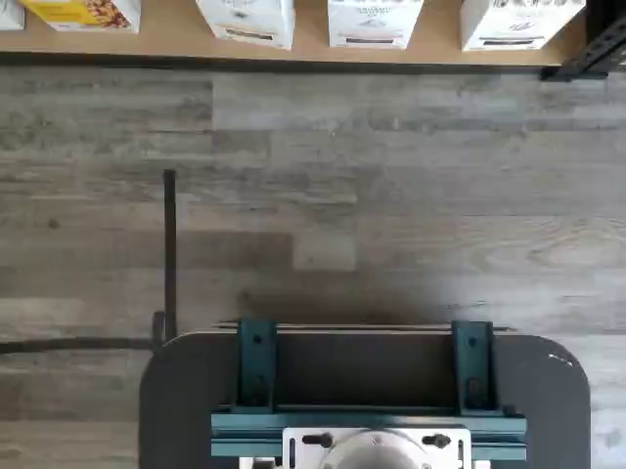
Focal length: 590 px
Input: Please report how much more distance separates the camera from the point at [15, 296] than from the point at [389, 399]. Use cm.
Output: The point at [15, 296] is farther by 35.0 cm.
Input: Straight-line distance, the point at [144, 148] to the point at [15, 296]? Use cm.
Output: Close to 33.5 cm.
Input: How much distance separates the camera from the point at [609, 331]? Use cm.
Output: 98.3 cm or so.
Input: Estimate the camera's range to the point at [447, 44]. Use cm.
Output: Roughly 92.0 cm from the viewpoint.
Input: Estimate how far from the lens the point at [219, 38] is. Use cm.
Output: I'd estimate 92.4 cm.
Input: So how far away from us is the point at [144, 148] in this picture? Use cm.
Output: The depth is 100.1 cm.
